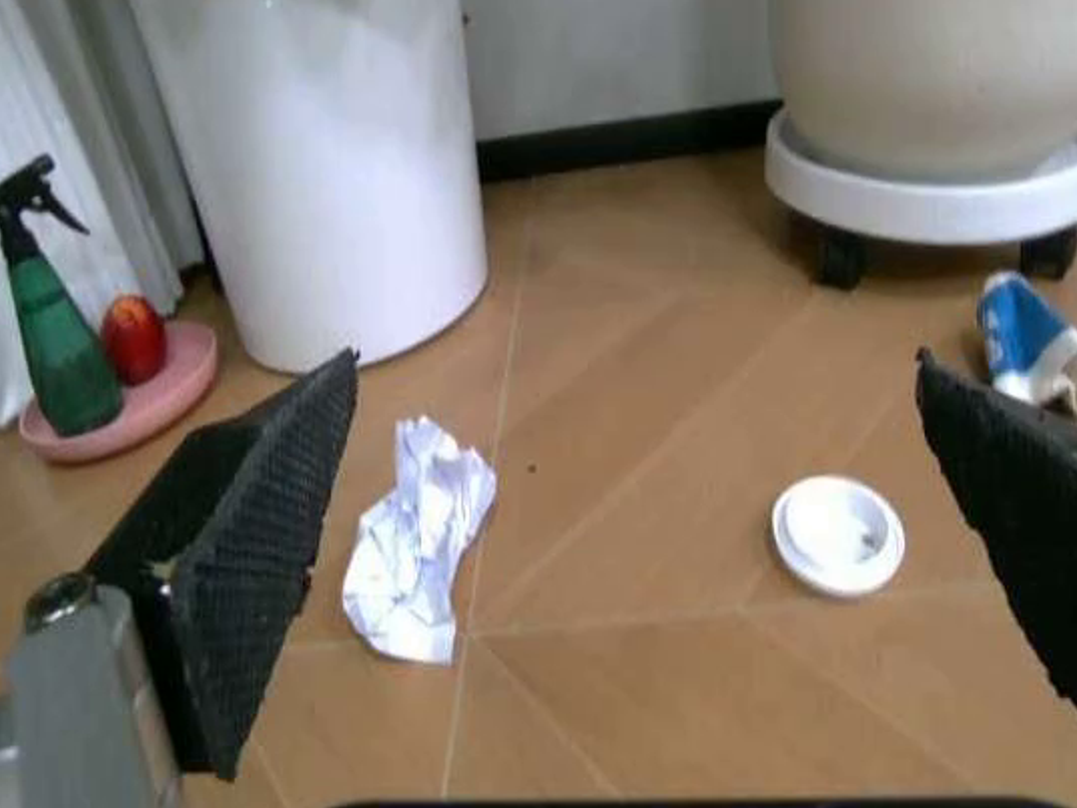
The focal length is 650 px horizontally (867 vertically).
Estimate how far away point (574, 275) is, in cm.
89.4
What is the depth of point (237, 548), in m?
0.080
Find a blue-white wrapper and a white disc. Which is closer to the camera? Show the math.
Blue-white wrapper: pixel (1027, 343), depth: about 59.3 cm
White disc: pixel (839, 536), depth: about 49.9 cm
Depths: 49.9 < 59.3
Closer to the camera: white disc
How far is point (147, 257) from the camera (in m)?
0.909
